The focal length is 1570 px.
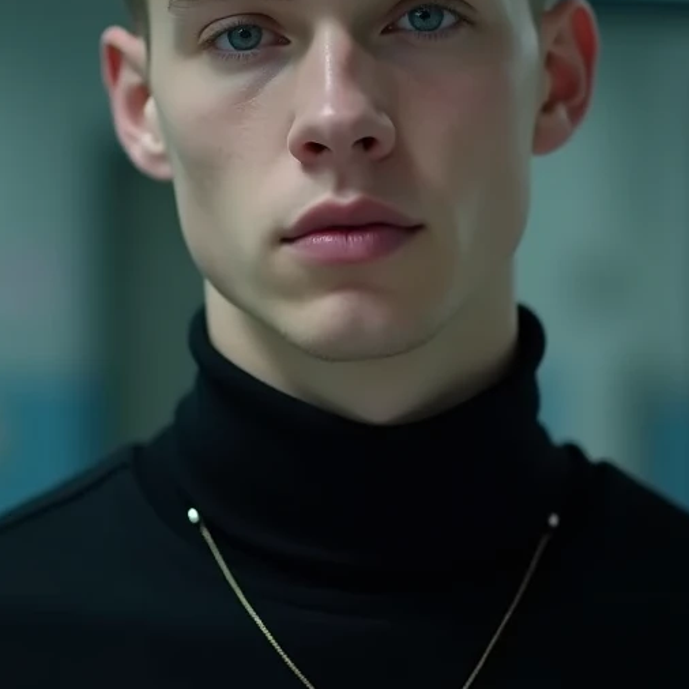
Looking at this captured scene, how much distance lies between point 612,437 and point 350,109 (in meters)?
3.80

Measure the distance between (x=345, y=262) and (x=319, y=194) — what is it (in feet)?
0.12

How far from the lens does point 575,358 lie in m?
4.41

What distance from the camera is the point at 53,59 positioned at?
4413mm

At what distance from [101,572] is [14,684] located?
8 cm

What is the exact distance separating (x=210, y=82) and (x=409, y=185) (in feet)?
0.40

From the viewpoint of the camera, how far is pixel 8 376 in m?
4.38

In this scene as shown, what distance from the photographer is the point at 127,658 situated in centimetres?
84

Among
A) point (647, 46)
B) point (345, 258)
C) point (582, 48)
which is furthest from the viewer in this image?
point (647, 46)

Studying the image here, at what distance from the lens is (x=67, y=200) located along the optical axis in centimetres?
441

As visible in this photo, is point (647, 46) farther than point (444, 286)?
Yes

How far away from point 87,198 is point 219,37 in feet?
12.1

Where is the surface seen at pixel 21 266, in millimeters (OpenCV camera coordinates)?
(-907, -220, 4401)

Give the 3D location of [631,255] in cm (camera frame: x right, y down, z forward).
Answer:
(80, -25, 436)

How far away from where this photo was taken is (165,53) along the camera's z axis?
2.73 ft

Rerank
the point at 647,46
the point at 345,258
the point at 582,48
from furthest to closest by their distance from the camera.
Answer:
the point at 647,46, the point at 582,48, the point at 345,258

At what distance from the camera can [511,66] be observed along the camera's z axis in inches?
32.4

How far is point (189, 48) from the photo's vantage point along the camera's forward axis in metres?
0.82

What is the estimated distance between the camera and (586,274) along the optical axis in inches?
173

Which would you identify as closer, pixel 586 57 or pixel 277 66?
pixel 277 66

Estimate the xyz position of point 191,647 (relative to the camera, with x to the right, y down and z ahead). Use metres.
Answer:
(-0.08, 0.16, 0.84)

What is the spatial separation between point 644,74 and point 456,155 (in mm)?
3680
